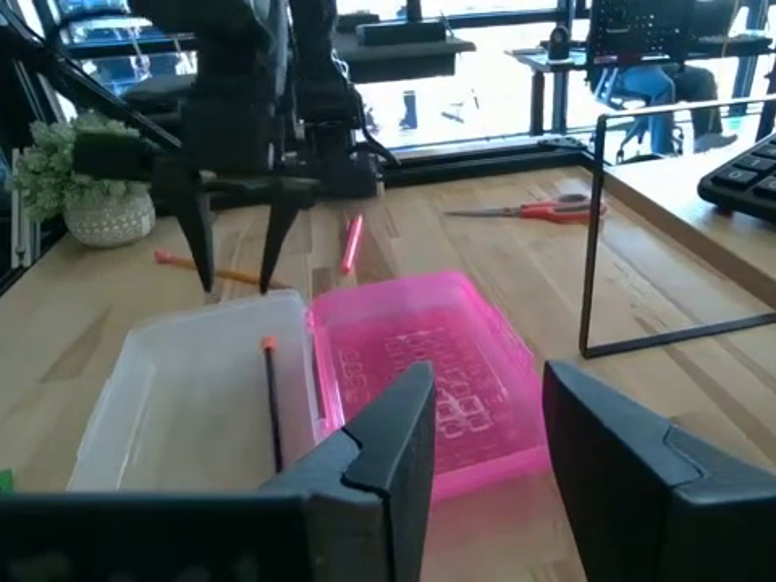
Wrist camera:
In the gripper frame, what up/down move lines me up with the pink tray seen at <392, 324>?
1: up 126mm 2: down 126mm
2

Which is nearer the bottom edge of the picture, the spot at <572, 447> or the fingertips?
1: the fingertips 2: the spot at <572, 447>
2

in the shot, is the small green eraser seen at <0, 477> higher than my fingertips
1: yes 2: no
2

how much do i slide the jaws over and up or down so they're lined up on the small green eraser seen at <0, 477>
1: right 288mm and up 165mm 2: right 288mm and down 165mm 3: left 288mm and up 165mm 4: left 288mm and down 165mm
4

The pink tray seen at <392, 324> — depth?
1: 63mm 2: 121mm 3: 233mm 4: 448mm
4

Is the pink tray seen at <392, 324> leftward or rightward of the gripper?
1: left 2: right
1

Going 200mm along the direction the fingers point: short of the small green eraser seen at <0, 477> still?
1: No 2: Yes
1

